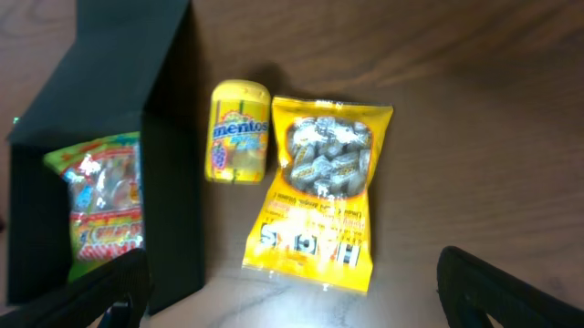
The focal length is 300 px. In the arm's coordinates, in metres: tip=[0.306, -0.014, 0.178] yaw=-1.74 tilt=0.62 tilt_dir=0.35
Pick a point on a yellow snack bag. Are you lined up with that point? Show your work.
Yellow snack bag: at (308, 240)
Spot straight below the gripper: (353, 223)
Gap right in the picture ≈ -0.039 m
Gap up in the picture ≈ -0.017 m
Picture right, in the arm's axes = (cos(yaw), sin(yaw)) = (cos(-1.74), sin(-1.74)) = (-0.168, -0.986)
Picture up, in the arm's axes = (-sin(yaw), cos(yaw)) = (0.986, -0.168)
Move = gap right · picture right + gap up · picture up = -0.039 · (-0.168, -0.986) + (-0.017) · (0.986, -0.168) = (-0.010, 0.041) m
Goal = tip + move = (0.306, -0.014) + (-0.010, 0.041) = (0.296, 0.027) m
Length of the move = √((-0.010)² + 0.041²) = 0.042 m
Lined up (within 0.02 m)? 0.042 ≥ 0.02, so no
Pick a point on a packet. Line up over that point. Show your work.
Packet: at (96, 164)
Spot straight below the gripper: (353, 223)
Gap right in the picture ≈ -0.293 m
Gap up in the picture ≈ 0.054 m
Picture right, in the arm's axes = (cos(yaw), sin(yaw)) = (cos(-1.74), sin(-1.74)) = (-0.168, -0.986)
Picture up, in the arm's axes = (-sin(yaw), cos(yaw)) = (0.986, -0.168)
Move = gap right · picture right + gap up · picture up = -0.293 · (-0.168, -0.986) + 0.054 · (0.986, -0.168) = (0.102, 0.280) m
Goal = tip + move = (0.306, -0.014) + (0.102, 0.280) = (0.408, 0.266) m
Length of the move = √(0.102² + 0.280²) = 0.298 m
Lined up to begin with (within 0.02 m)? 0.298 ≥ 0.02, so no
